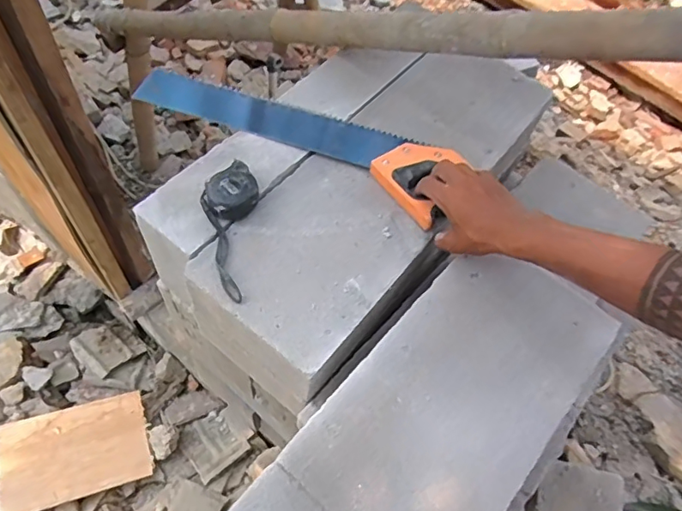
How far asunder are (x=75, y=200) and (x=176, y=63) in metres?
1.158

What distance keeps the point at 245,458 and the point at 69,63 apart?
4.989 ft

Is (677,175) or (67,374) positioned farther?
(677,175)

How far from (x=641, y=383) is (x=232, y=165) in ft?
4.191

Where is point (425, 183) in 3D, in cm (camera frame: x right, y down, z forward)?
(10.3, -8.8, 63.3)

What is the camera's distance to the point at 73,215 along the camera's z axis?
41.41 inches

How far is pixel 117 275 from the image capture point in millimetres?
1261

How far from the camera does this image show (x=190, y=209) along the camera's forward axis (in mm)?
623

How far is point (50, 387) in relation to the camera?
143.8 centimetres

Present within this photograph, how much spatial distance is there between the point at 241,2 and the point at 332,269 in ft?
6.239

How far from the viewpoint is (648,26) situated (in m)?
0.508

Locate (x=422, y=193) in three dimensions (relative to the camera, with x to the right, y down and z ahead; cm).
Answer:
(10.0, -7.6, 63.5)

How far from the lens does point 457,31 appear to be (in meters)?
0.637

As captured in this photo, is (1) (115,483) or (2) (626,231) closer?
(2) (626,231)

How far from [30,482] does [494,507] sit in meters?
1.233

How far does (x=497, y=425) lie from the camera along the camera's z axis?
1.769ft

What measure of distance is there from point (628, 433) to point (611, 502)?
19.4 cm

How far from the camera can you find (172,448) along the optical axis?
54.11 inches

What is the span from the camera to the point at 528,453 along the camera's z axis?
52.6cm

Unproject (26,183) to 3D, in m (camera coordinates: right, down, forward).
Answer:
(-0.647, -0.147, 1.065)

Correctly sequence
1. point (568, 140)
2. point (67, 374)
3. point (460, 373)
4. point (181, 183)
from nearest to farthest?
1. point (460, 373)
2. point (181, 183)
3. point (67, 374)
4. point (568, 140)

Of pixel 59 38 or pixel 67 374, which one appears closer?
pixel 67 374

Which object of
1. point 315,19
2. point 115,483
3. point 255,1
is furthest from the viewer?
point 255,1
